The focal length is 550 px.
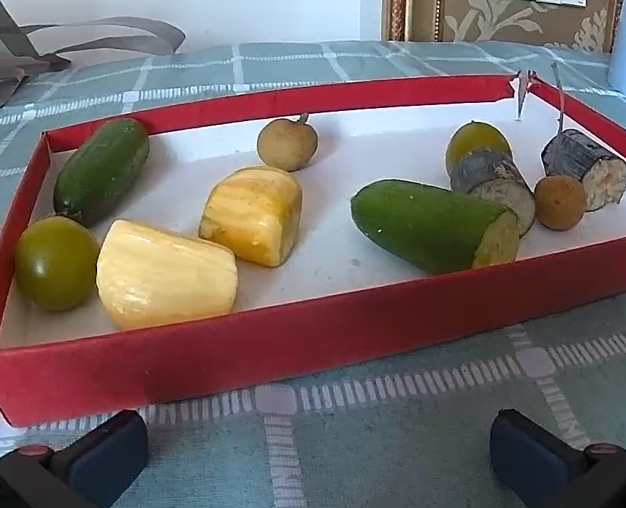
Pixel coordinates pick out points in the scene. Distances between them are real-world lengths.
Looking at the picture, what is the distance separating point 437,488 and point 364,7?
2.280 feet

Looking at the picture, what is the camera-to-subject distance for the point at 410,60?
51.2 cm

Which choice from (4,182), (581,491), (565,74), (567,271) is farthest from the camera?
(565,74)

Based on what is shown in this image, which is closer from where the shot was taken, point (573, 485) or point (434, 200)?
point (573, 485)

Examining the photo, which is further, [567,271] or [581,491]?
[567,271]

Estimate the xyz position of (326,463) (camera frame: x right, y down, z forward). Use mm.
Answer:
(4, 60, 148)

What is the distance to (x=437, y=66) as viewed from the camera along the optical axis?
50.2 cm

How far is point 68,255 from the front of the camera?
0.614ft

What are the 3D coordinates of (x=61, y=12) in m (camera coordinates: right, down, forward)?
(-0.343, -0.335, 0.641)

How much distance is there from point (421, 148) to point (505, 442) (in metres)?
0.22

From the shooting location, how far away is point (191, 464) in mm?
146

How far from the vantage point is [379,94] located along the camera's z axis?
333 millimetres

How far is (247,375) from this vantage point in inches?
6.40

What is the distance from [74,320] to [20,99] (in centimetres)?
34.5

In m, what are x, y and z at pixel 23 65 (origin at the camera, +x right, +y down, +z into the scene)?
(-0.296, -0.198, 0.482)

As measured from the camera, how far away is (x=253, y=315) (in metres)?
0.15

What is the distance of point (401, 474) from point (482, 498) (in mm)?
24

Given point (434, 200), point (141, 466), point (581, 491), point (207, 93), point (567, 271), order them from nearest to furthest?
point (581, 491) → point (141, 466) → point (567, 271) → point (434, 200) → point (207, 93)

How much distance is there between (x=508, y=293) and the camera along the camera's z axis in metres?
0.18

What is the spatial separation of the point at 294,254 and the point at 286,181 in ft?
0.10

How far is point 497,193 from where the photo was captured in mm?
222

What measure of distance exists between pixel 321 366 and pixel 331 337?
0.01 meters

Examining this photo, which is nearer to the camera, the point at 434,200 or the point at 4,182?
the point at 434,200
